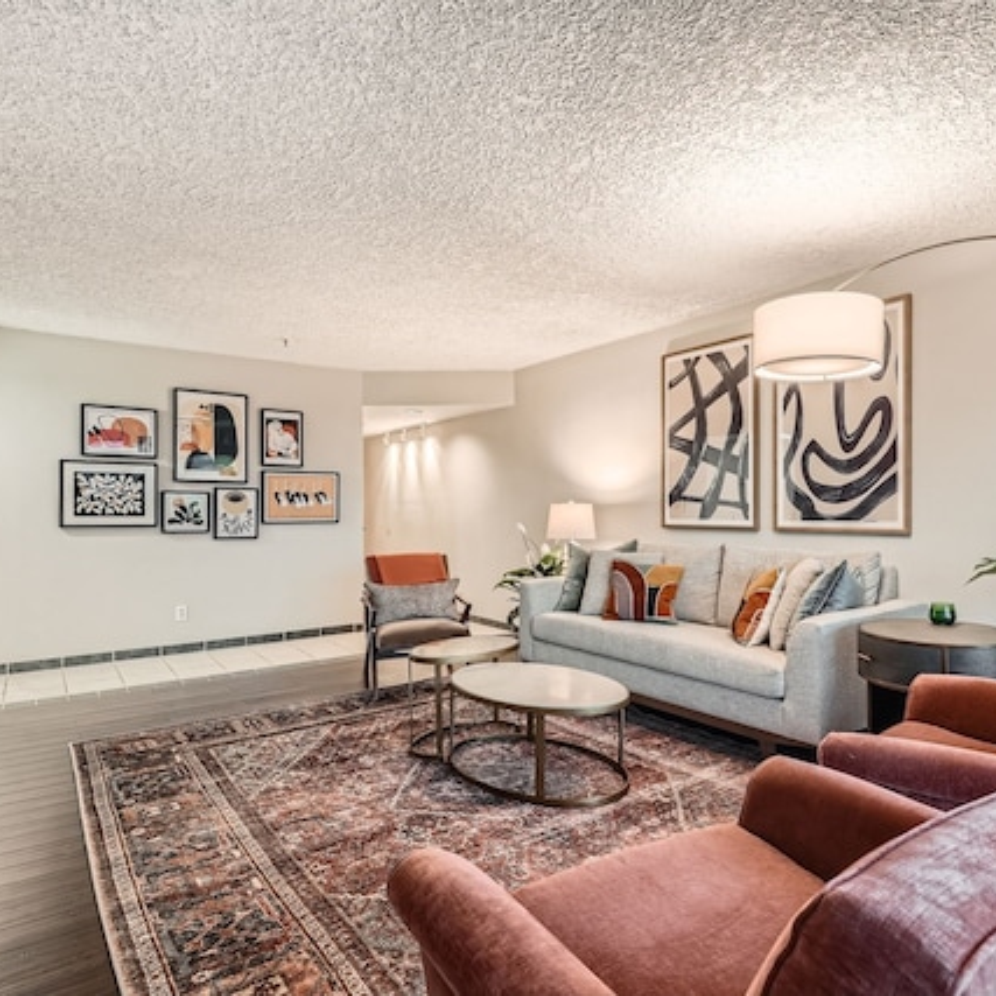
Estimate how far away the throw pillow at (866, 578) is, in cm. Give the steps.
Endpoints: (865, 553), (873, 605)
Actual span ≈ 27.1 cm
Apparent span = √((873 − 865)² + (605 − 553)²) = 53 px
Focal length ≈ 720 px
Distance from the camera = focal length × actual span / apparent span = 720 × 27.1 / 53 = 368.2 cm
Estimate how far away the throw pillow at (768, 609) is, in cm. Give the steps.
Endpoints: (787, 569), (753, 647)
Actual span ≈ 43.4 cm
Apparent span = √((787 − 753)² + (647 − 569)²) = 85 px
Distance from the camera = focal length × actual span / apparent span = 720 × 43.4 / 85 = 367.6 cm
